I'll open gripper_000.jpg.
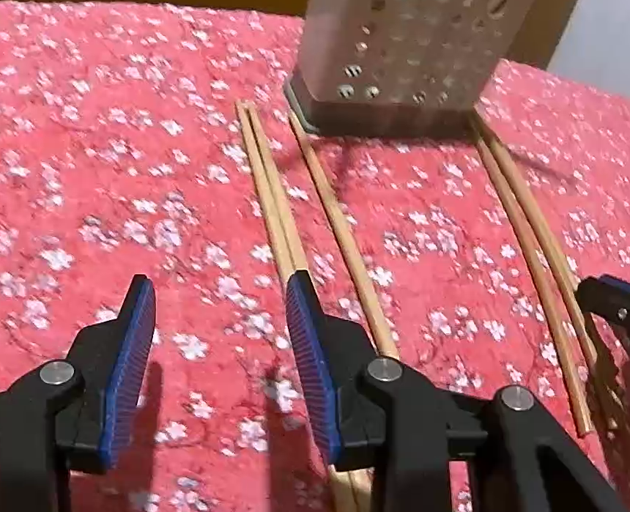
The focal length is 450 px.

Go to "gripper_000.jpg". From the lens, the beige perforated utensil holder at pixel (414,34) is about 22.7 cm away.
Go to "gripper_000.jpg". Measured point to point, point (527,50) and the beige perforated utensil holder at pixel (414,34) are 192.1 cm apart.
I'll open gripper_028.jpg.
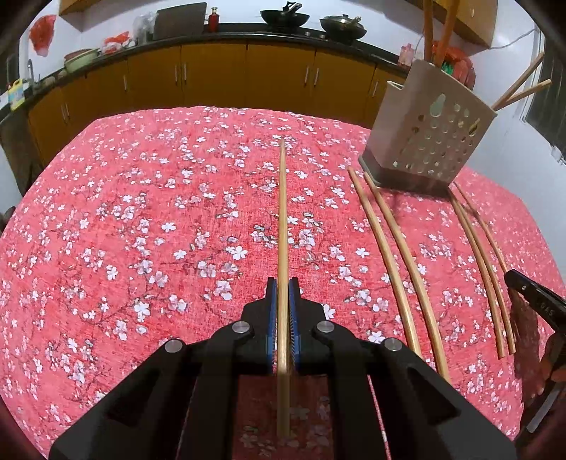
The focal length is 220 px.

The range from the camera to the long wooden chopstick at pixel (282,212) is 16.6 cm.
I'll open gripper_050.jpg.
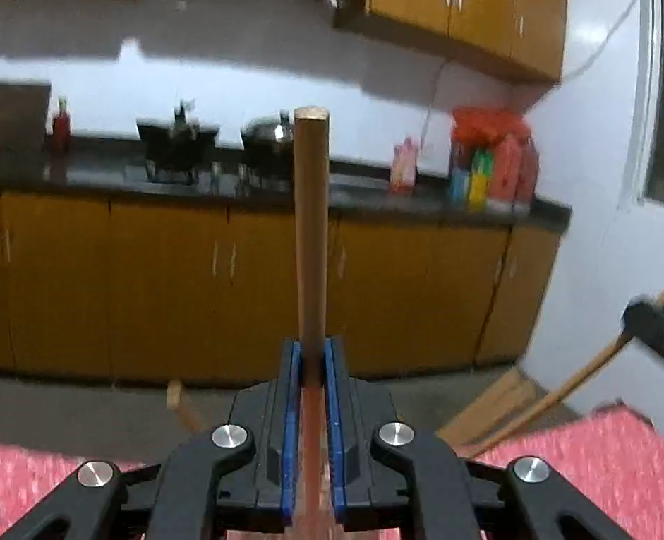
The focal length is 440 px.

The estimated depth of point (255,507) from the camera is 6.1 cm.
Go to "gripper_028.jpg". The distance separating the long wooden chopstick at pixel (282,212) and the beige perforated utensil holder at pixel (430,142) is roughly 16.9 cm.
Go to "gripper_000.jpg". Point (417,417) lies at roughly 7.6 cm from the camera.
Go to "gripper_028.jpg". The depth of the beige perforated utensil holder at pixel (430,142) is 17.2 cm.
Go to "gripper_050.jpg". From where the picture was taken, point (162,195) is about 124.3 cm away.
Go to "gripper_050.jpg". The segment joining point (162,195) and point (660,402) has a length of 201.1 cm.
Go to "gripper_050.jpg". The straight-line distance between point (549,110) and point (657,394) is 148.1 cm.
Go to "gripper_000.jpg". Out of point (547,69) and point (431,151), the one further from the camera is point (547,69).
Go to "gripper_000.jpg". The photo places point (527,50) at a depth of 173.1 cm.
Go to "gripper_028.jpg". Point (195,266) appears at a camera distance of 13.1 cm.
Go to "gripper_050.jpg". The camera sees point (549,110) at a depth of 196.4 cm.
